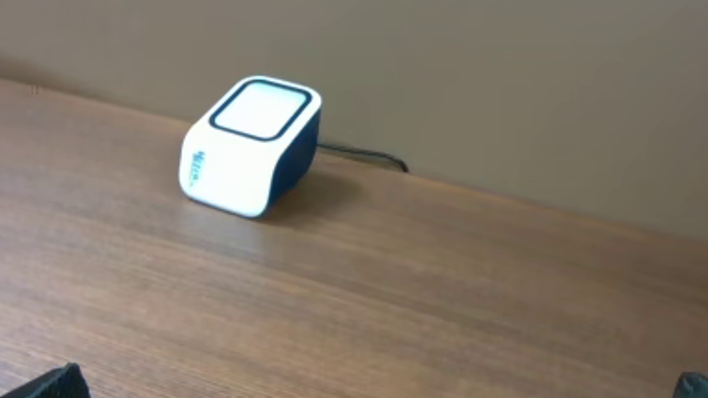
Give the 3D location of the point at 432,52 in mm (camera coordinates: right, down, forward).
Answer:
(79, -146, 593)

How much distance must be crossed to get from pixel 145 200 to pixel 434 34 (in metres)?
0.31

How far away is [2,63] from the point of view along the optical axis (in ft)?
2.48

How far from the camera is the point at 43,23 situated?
0.71 meters

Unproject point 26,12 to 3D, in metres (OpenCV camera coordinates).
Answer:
(-0.384, -0.221, 0.713)

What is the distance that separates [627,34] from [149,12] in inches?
19.56

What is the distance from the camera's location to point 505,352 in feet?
1.33

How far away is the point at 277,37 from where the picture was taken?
63.5 centimetres

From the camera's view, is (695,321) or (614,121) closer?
(695,321)

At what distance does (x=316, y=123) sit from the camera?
56.5 cm

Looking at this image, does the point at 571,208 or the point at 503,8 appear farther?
the point at 571,208

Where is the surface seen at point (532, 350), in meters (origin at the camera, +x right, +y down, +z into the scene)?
(0.124, 0.104, 0.412)

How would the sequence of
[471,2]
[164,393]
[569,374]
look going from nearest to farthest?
[164,393]
[569,374]
[471,2]

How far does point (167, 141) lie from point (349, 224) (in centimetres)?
24.0

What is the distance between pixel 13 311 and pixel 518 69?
1.515 ft

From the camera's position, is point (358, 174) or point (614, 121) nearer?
point (614, 121)

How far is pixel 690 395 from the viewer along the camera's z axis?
3.43 inches

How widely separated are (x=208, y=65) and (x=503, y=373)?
46.6cm

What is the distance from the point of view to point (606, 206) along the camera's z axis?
0.61 metres

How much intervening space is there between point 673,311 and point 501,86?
0.26 meters

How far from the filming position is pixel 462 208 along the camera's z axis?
0.59 m

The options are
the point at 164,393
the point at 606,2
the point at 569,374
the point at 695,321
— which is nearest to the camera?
the point at 164,393

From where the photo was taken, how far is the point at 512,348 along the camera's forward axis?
0.41m
